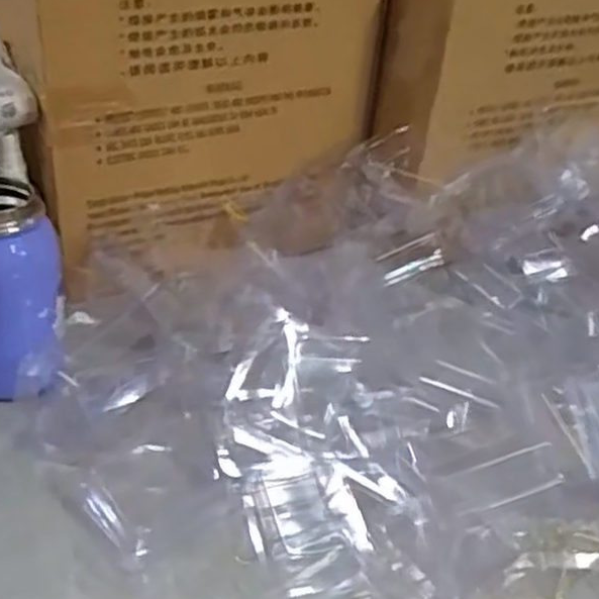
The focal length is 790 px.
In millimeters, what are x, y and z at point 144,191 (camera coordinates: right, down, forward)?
(-124, -87, 626)

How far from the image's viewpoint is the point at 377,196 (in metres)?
0.67

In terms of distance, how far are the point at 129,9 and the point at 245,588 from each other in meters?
0.38

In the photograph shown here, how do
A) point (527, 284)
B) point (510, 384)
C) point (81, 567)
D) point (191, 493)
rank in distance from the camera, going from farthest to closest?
point (527, 284)
point (510, 384)
point (191, 493)
point (81, 567)

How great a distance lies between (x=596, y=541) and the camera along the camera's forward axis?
0.49 m

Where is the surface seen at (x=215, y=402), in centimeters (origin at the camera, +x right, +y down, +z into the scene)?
(-5.5, 6.8, 51.4)

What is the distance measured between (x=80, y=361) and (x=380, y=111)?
325mm

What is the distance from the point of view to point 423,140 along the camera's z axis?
0.64 m

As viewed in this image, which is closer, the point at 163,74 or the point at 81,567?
the point at 81,567

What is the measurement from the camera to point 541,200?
0.63 metres

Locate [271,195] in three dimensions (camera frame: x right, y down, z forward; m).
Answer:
(-0.025, -0.090, 0.687)

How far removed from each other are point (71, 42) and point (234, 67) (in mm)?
132

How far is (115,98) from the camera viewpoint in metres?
0.57

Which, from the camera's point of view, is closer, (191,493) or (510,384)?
(191,493)

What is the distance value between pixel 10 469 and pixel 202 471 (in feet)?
0.40

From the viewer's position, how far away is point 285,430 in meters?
0.52

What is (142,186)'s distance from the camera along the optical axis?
24.51 inches

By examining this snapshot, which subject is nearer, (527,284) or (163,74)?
(163,74)

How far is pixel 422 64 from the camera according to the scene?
64.1 cm

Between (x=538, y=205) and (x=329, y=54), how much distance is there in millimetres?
205

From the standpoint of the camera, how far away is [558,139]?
71.9cm

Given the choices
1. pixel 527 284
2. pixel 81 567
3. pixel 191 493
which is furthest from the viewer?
pixel 527 284

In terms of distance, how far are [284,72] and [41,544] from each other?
398mm
